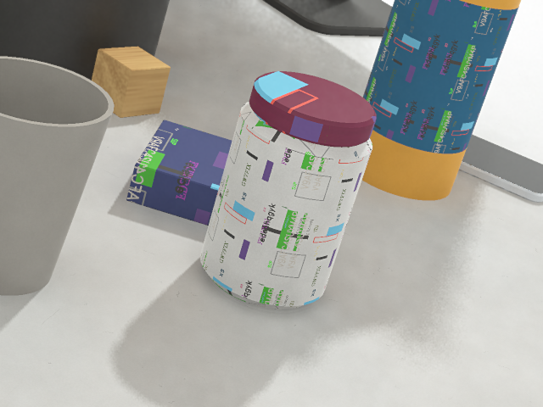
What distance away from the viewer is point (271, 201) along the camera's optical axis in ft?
2.210

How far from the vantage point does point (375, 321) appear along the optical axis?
0.729 meters

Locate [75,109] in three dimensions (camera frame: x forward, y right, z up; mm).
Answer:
(663, -108, 51)

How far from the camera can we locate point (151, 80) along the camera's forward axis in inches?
35.60

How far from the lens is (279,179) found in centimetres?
66.8

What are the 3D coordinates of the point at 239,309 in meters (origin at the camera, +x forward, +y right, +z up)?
(0.698, -0.018, -0.061)

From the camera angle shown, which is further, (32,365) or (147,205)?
(147,205)

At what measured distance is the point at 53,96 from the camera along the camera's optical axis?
2.185ft

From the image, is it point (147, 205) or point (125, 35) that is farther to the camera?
point (125, 35)

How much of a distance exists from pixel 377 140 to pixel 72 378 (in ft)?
1.244

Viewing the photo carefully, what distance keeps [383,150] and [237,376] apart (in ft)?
1.028

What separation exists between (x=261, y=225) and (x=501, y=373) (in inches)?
6.69

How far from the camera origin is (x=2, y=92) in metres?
0.660

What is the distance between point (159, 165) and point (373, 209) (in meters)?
0.178

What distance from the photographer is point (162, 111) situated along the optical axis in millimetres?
934

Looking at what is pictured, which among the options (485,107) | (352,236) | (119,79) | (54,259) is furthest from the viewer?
(485,107)

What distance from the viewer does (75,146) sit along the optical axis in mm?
608
